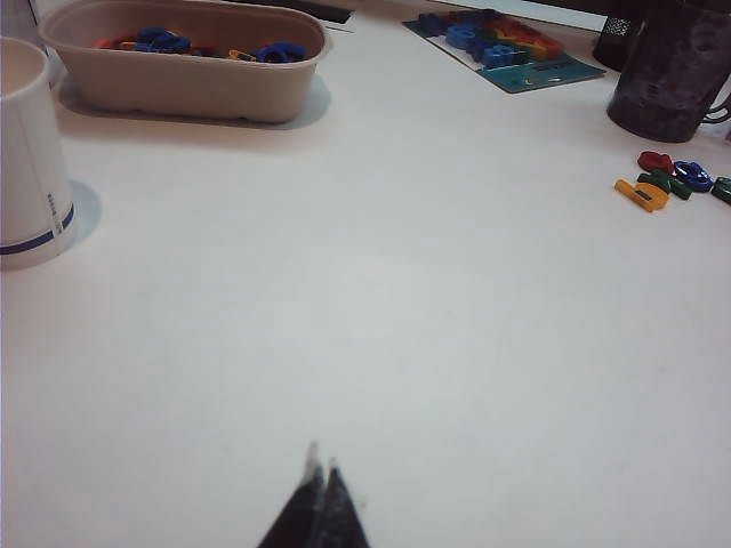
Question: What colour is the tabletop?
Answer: The tabletop is white.

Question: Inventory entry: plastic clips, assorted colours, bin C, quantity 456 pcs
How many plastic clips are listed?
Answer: 456 pcs

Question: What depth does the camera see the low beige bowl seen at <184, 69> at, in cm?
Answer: Around 32.6 cm.

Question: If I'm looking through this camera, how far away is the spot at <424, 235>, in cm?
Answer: Around 29.7 cm.

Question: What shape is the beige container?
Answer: It is a long oblong with rounded ends.

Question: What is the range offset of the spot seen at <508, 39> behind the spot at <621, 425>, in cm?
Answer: Around 30.0 cm.

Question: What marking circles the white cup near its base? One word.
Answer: Stripe

